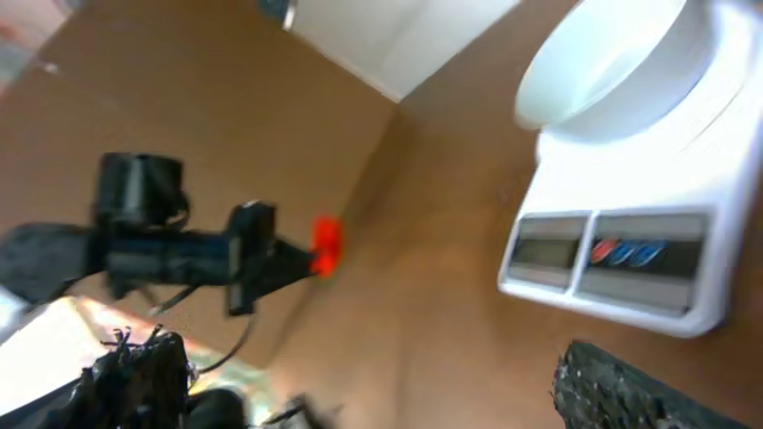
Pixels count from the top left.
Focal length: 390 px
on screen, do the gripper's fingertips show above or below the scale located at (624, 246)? Below.
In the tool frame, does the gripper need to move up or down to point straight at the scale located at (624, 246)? Down.
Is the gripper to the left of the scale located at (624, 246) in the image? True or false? True.
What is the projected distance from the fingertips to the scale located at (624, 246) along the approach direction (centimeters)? About 13.0 cm.
